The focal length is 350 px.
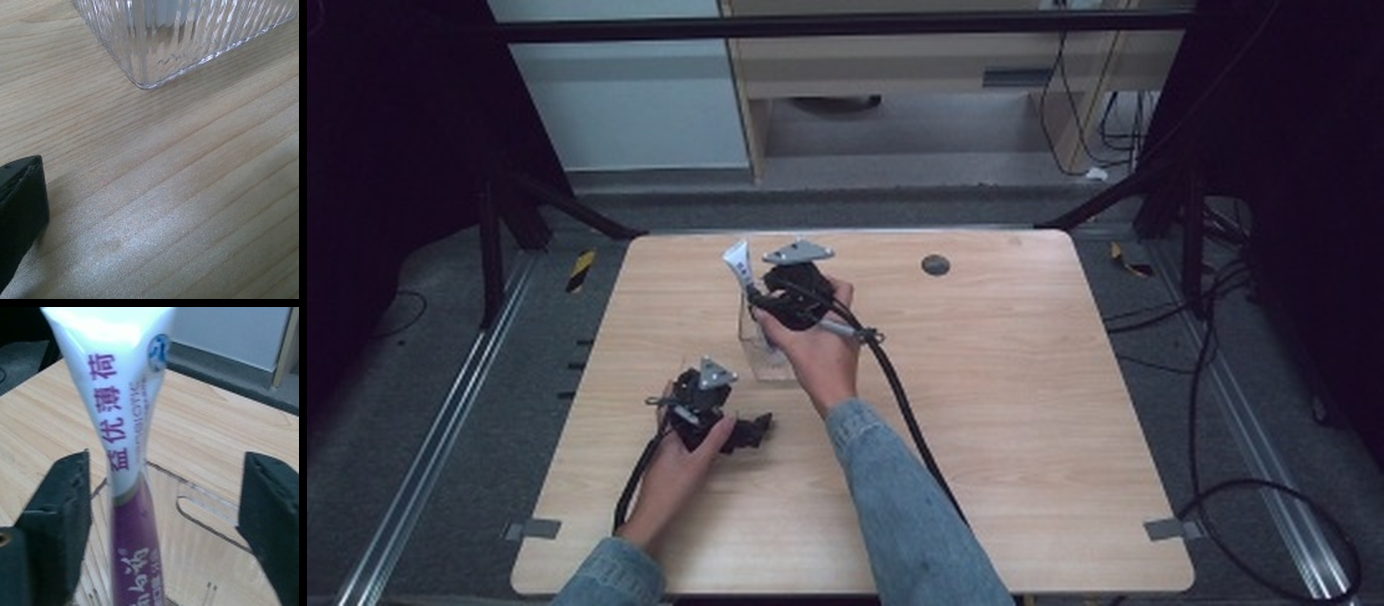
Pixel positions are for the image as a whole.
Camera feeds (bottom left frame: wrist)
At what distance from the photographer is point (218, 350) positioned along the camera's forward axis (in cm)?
145.3

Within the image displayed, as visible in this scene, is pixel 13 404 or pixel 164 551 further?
pixel 13 404

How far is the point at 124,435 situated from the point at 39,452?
0.832ft

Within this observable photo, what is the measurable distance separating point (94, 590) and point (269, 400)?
1288 millimetres

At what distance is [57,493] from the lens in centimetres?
7.8

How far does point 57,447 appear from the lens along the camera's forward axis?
1.104ft

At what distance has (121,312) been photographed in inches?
3.53

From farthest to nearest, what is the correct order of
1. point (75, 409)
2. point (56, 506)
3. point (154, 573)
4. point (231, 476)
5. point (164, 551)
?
point (75, 409), point (231, 476), point (164, 551), point (154, 573), point (56, 506)

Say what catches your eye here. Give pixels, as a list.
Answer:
- clear ribbed glass cup [199,584]

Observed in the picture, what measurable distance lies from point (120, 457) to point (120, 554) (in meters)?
0.055

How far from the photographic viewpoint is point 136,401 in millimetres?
106

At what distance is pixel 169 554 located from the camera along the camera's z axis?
19.0 centimetres

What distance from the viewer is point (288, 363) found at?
4.539 ft

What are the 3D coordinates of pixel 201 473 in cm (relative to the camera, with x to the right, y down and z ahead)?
(4.6, 1.5, 31.0)

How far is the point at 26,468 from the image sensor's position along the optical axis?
0.317 metres

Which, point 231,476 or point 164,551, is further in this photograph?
point 231,476

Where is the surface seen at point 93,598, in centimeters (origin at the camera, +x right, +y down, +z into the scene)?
(-3.1, 7.7, 18.5)

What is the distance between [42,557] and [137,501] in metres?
0.057
